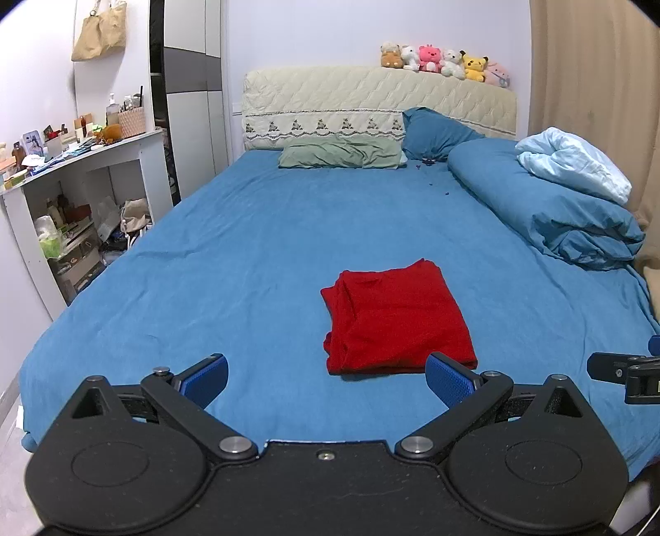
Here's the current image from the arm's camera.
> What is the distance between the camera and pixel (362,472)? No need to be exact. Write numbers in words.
five centimetres
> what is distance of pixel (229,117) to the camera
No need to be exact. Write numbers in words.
one hundred ninety-seven centimetres
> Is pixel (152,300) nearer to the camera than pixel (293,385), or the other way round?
pixel (293,385)
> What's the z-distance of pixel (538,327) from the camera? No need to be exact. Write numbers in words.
forty-nine centimetres
